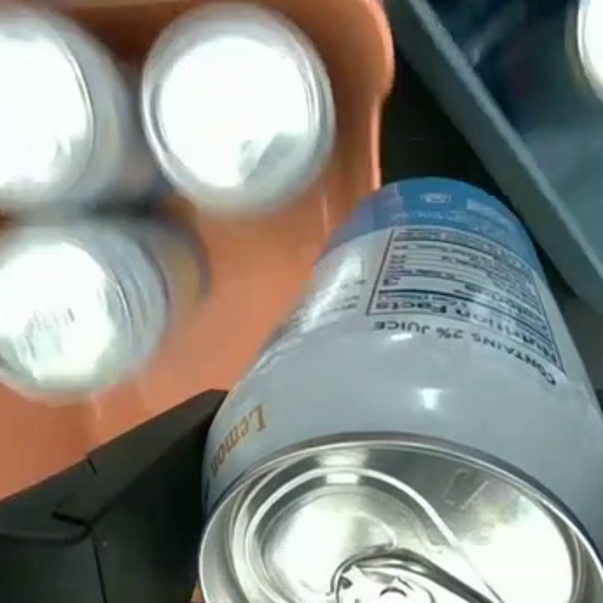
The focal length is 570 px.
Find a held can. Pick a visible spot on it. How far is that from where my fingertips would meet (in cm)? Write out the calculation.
Where the fingertips would meet: pixel (398, 419), depth ≈ 11.0 cm
Held can: pixel (420, 402), depth ≈ 7.0 cm
Ahead = object depth − fingertip depth = 7.0 − 11.0 = -4.0 cm
Right of the fingertips ≈ -0.1 cm
Down from the fingertips ≈ -0.9 cm
Straight-line distance = √(ahead² + right² + down²) = √((-4.0)² + (-0.1)² + (-0.9)²) = 4.1 cm
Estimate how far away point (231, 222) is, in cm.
30.0
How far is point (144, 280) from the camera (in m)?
0.20
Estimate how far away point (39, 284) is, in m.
0.19
